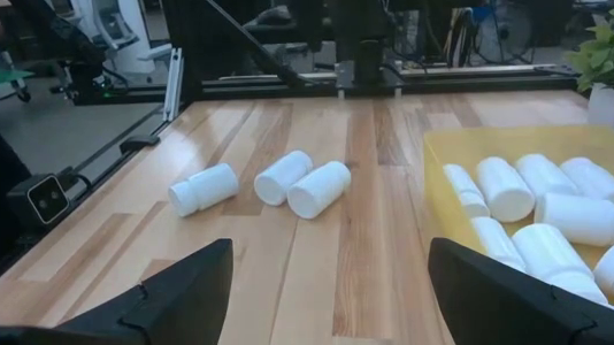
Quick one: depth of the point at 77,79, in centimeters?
Roughly 81.5 centimeters

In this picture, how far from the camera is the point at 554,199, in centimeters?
Roughly 33.7 centimeters

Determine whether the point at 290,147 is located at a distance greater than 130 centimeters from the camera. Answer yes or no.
No

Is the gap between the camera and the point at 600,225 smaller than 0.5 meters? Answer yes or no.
Yes

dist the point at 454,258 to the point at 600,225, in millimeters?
Roughly 306 millimeters

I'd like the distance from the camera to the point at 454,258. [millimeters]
Roughly 90 millimeters

